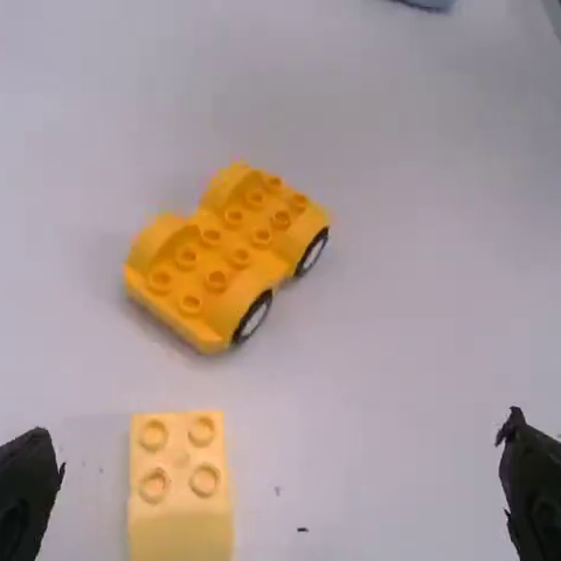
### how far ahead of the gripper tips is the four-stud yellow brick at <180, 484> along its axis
3.2 centimetres

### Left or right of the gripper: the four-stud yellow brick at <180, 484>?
Left

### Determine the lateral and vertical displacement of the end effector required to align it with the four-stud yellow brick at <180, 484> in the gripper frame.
Left: 3.2 centimetres, down: 4.9 centimetres

